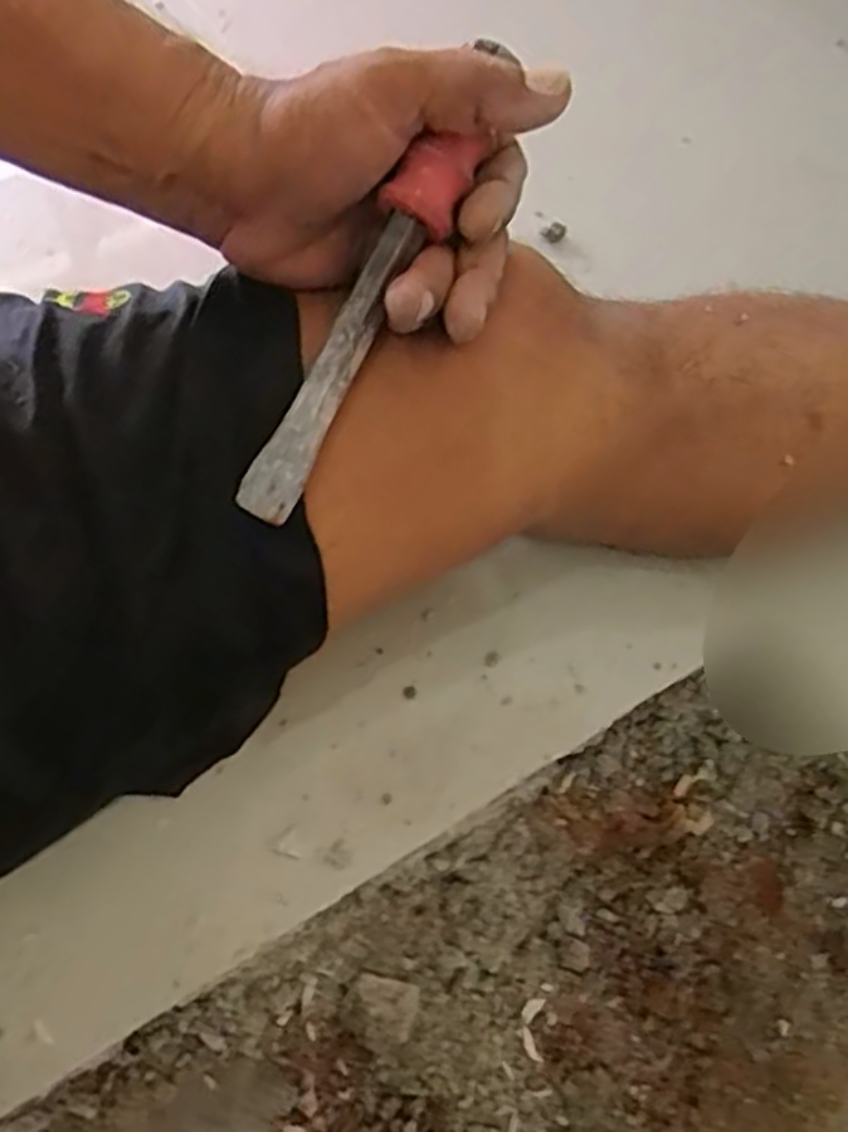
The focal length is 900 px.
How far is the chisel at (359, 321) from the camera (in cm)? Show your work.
Endpoints: (454, 134), (267, 523)
Physical size ~ 16.4 cm
Size in pixels = sqrt((454 - 267)**2 + (523 - 134)**2) = 432 px
Depth = focal length * physical size / size in pixels = 900 * 16.4 / 432 = 34.2 cm
